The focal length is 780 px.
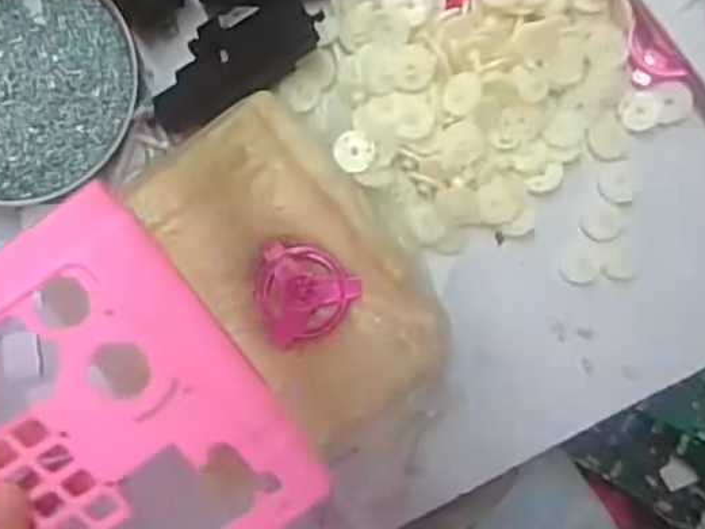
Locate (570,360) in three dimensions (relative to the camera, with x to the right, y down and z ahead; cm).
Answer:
(12.5, 5.6, 45.7)

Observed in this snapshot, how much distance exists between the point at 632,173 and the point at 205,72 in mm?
248

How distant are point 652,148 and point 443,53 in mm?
133

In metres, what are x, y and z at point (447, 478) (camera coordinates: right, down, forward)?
(0.053, 0.122, 0.444)

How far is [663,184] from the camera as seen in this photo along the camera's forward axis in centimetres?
45.9

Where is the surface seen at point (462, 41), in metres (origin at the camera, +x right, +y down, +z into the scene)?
(0.058, -0.120, 0.429)

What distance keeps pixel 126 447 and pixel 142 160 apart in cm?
19.3

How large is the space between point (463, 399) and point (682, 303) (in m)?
0.138

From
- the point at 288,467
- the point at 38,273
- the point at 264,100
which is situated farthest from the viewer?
the point at 264,100

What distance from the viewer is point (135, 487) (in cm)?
42.9

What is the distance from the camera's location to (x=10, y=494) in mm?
297

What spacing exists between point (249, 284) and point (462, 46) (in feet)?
0.566

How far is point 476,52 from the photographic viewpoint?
43.1cm

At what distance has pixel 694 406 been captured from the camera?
0.629 meters

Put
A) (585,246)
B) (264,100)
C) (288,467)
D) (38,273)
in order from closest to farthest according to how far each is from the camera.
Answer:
(38,273)
(288,467)
(264,100)
(585,246)

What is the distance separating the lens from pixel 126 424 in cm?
30.2

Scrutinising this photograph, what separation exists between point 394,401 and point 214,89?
0.193 m

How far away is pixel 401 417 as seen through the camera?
0.415 metres

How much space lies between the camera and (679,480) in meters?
0.682

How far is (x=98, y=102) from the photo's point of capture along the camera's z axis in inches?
16.89

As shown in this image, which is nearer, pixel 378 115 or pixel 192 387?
pixel 192 387

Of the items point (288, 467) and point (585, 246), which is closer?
point (288, 467)
